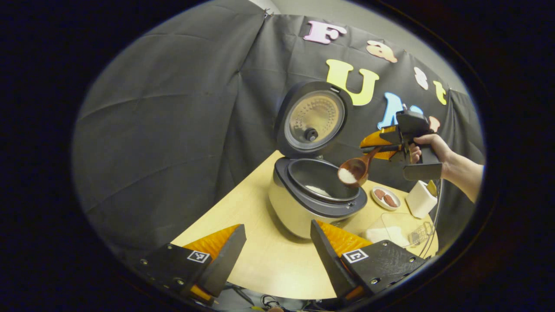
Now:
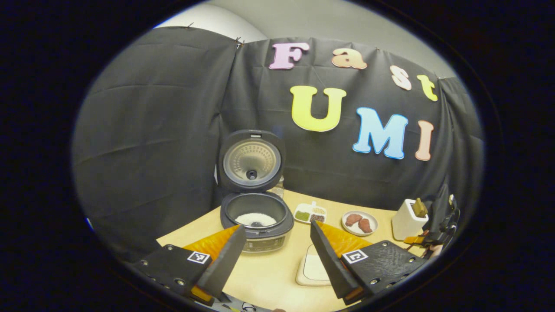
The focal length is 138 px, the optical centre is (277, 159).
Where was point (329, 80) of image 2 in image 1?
[363, 63]
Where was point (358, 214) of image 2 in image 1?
[381, 190]
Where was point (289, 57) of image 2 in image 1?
[326, 34]
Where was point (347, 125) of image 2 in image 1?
[375, 104]
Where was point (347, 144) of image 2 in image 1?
[372, 121]
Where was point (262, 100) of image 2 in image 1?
[294, 65]
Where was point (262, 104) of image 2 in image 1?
[293, 69]
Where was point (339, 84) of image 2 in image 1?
[371, 68]
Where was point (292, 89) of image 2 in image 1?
[328, 61]
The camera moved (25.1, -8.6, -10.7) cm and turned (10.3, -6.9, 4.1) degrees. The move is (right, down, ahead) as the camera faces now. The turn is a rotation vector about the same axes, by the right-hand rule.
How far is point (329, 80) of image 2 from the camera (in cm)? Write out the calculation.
Match in image 1: (363, 63)
Lens distortion: too large to triangulate
Depth by eye ≈ 69.2 cm
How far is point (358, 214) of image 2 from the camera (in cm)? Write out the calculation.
Match in image 1: (381, 190)
Lens distortion: too large to triangulate
Depth by eye ≈ 62.5 cm
